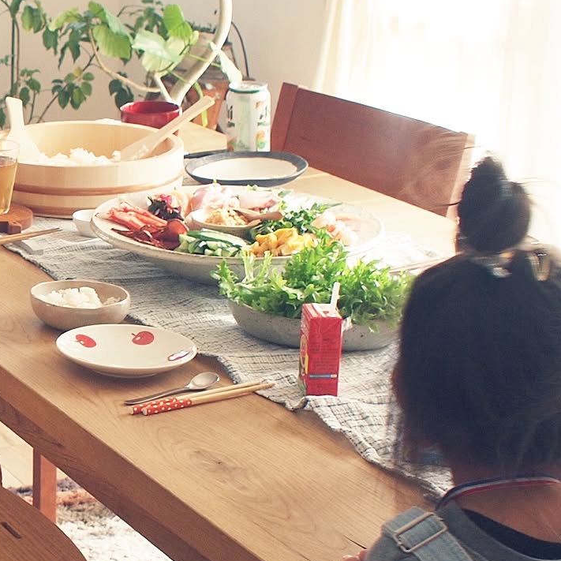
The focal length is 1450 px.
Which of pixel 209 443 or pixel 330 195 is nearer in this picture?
pixel 209 443

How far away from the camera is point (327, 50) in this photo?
155 inches

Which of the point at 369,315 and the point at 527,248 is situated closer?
the point at 527,248

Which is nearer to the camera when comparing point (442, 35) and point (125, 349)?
point (125, 349)

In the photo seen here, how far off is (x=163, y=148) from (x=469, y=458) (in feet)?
4.48

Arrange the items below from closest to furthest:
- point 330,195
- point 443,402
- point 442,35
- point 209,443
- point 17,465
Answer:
point 443,402, point 209,443, point 330,195, point 17,465, point 442,35

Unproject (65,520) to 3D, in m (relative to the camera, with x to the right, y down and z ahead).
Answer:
(-0.43, 0.48, 2.85)

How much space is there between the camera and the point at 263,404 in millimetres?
1617

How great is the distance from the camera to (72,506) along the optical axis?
2.90m

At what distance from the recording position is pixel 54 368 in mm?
1687

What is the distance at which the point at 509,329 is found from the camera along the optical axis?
3.89 ft

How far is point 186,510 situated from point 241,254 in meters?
0.65

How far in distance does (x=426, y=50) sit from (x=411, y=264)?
70.2 inches

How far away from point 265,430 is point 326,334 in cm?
13

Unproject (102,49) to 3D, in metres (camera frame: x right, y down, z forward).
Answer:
(-0.47, -0.62, 3.86)

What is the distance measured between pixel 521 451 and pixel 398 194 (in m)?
1.51

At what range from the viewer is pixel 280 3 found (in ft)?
13.9

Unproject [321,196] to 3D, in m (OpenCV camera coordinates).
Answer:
(0.07, -0.14, 2.47)

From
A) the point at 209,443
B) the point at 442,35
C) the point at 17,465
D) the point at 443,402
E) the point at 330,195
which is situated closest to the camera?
the point at 443,402

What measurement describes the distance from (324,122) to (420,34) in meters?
1.04

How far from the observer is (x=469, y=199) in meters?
1.45

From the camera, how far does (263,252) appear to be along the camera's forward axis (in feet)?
6.39

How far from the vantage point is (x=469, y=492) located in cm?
121
